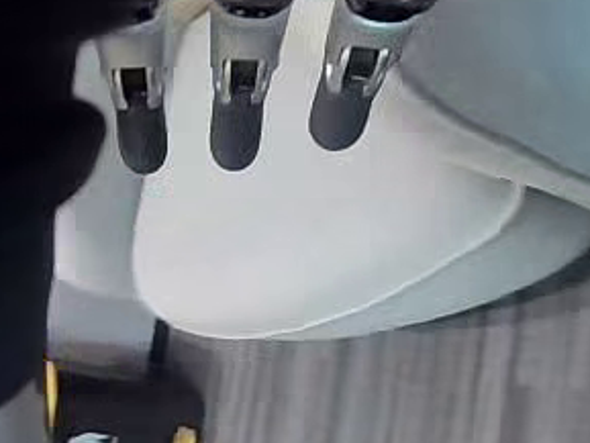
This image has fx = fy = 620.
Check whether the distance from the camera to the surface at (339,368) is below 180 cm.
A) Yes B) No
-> A
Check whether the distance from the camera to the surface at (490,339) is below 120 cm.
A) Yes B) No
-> A
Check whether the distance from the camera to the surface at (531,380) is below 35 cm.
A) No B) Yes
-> A
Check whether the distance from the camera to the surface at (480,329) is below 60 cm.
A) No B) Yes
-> A
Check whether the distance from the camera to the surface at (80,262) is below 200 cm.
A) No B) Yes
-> B
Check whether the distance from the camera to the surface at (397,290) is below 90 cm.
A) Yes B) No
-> A
